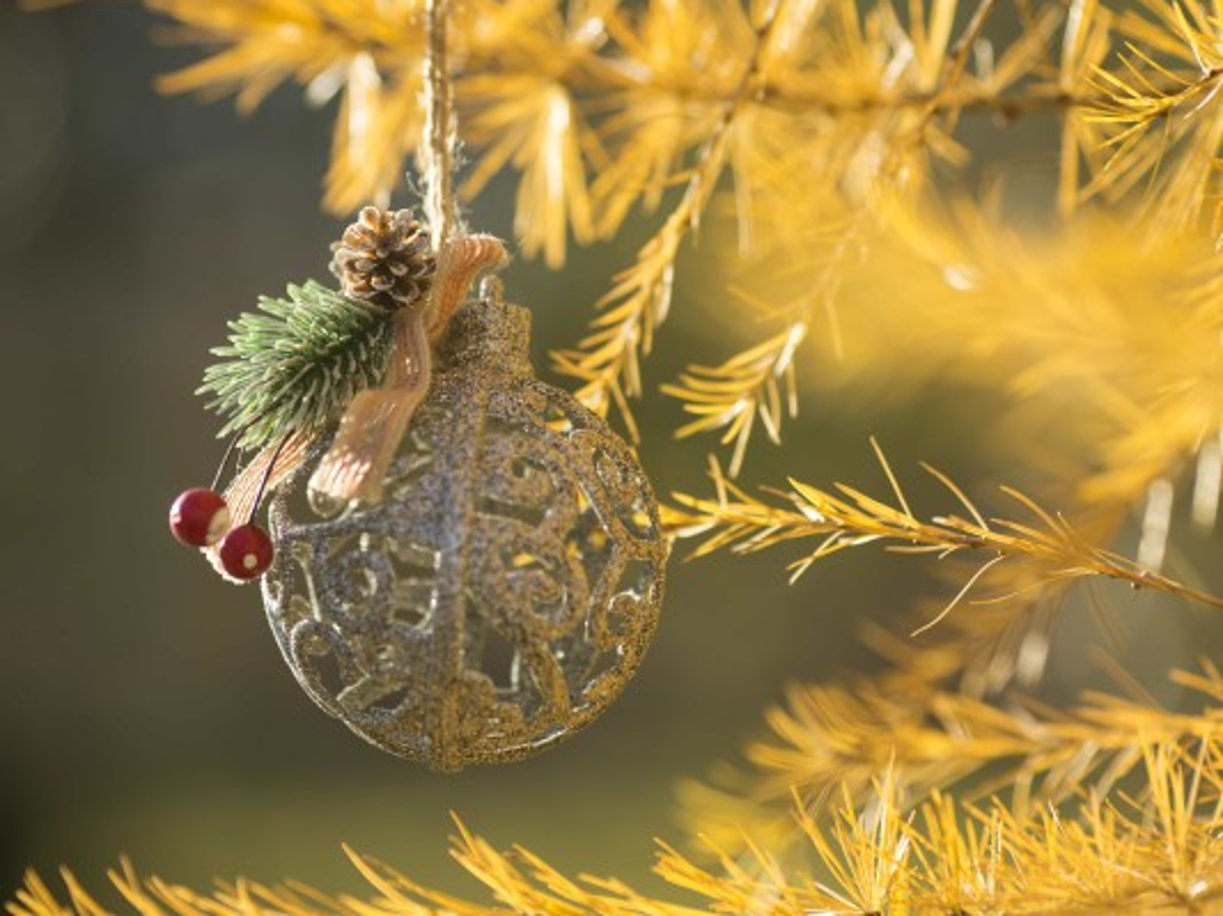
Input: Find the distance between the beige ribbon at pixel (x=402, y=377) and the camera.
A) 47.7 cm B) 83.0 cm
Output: A
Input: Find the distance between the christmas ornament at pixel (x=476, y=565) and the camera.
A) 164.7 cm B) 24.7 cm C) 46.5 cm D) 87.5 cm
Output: C
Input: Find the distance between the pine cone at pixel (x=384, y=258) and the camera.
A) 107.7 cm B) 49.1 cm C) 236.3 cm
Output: B
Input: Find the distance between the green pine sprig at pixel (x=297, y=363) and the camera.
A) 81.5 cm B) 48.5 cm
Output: B
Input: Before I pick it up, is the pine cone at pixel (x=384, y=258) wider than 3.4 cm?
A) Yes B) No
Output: B
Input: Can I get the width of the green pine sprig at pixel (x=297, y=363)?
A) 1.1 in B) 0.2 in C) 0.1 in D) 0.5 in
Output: A
